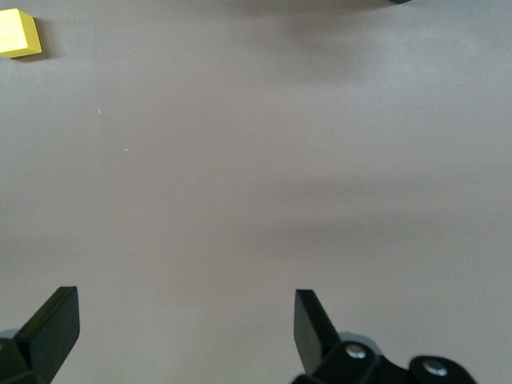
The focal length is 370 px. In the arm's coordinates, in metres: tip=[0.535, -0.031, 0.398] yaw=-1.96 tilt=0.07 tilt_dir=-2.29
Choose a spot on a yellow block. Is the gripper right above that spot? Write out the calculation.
Yellow block: pixel (9, 30)
Going straight down, the gripper lands at: (188, 167)
Gap right in the picture ≈ -0.220 m
Gap up in the picture ≈ 0.188 m
Picture right, in the arm's axes = (cos(yaw), sin(yaw)) = (cos(-1.96), sin(-1.96)) = (-0.379, -0.925)
Picture up, in the arm's axes = (-sin(yaw), cos(yaw)) = (0.925, -0.379)
Move = gap right × picture right + gap up × picture up = -0.220 × (-0.379, -0.925) + 0.188 × (0.925, -0.379) = (0.257, 0.132) m
Target = tip + move = (0.535, -0.031) + (0.257, 0.132) = (0.792, 0.101) m
Distance to move = √(0.257² + 0.132²) = 0.289 m
Lined up (within 0.02 m)? 0.289 ≥ 0.02, so no
